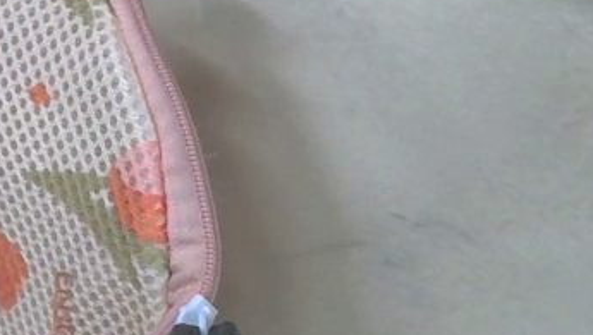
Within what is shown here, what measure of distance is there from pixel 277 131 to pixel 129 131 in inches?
2.58

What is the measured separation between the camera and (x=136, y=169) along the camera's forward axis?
16.7cm

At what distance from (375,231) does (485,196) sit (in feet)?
0.10

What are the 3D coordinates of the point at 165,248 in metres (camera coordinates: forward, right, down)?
(0.163, -0.029, 0.018)

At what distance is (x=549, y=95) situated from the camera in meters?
0.21

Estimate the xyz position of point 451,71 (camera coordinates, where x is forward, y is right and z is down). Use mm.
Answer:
(216, 42, -26)

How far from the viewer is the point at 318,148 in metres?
0.22

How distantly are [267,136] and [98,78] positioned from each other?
0.07m

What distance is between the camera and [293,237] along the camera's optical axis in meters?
0.22

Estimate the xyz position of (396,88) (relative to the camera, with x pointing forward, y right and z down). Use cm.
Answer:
(21.9, 2.7, -2.2)

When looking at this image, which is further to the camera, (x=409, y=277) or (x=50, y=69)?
(x=409, y=277)

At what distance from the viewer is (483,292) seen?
0.20 m

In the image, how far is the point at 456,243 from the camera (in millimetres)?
206

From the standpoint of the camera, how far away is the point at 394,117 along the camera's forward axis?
218 millimetres

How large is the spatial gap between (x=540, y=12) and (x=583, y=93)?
2.5cm

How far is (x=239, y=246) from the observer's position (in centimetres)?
22.2

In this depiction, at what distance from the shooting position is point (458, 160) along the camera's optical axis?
0.21 m

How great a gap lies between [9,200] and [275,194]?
7.9cm

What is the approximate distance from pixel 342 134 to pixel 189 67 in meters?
0.05
